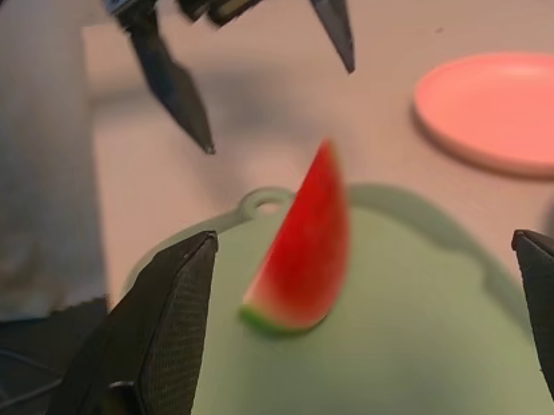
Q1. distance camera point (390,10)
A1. Somewhere near 65.3 cm.

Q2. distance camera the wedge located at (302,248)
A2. Somewhere near 26.5 cm.

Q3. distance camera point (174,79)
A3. Somewhere near 29.3 cm.

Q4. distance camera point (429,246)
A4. Somewhere near 32.0 cm.

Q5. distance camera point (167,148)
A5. Somewhere near 43.8 cm.

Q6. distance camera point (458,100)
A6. Somewhere near 44.5 cm.

